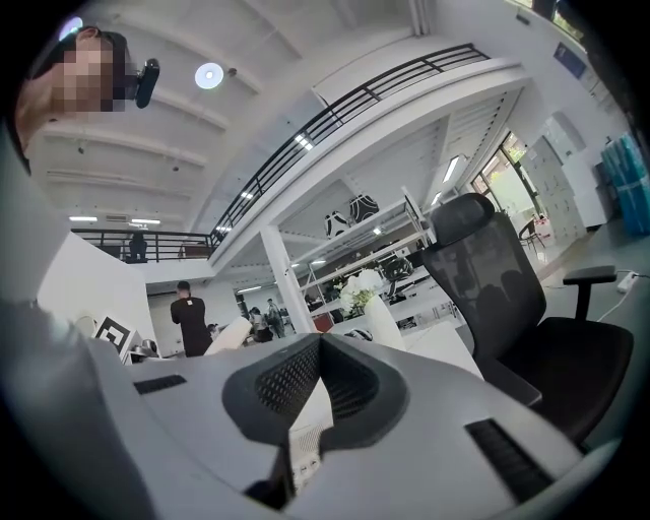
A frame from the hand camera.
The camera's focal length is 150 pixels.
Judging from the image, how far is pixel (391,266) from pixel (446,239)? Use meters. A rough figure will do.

1.27 m

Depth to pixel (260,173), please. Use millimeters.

2766 mm

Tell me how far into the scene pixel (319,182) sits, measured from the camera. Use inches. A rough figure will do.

77 in

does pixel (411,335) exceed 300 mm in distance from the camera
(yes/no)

Yes

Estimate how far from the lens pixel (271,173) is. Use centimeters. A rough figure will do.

283 cm

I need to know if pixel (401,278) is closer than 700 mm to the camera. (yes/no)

No

